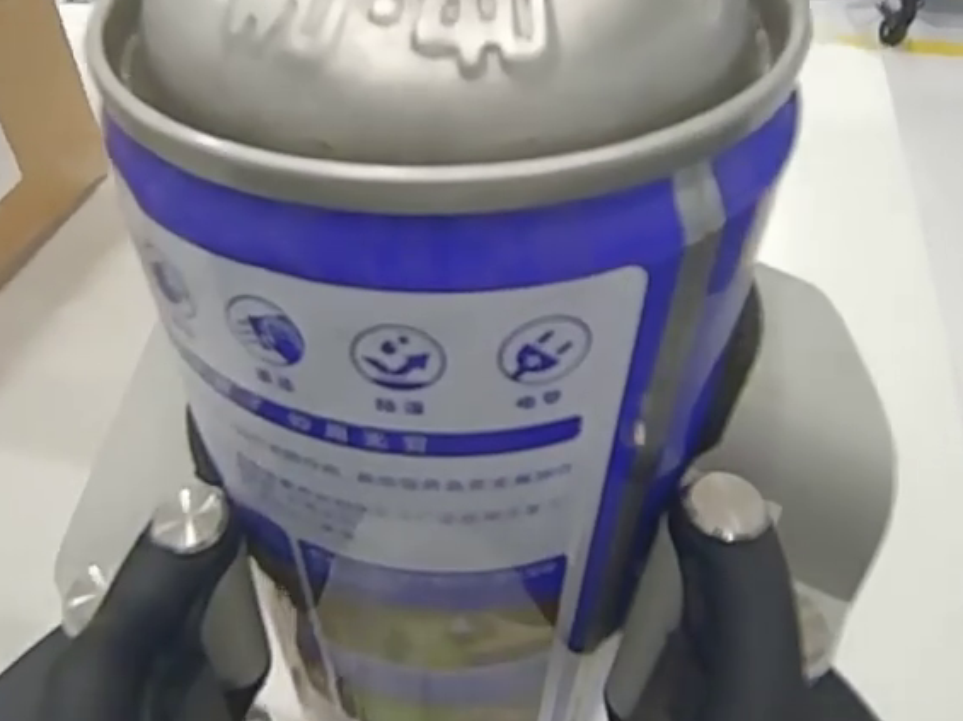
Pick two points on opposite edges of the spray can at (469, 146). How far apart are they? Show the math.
Physical size ~ 5.5 cm
Edges: (109, 146), (790, 146)
Apparent size = 790 - 109 = 681 px
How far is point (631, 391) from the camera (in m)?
0.07
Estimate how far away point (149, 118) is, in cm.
6.1
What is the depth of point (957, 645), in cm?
20.3
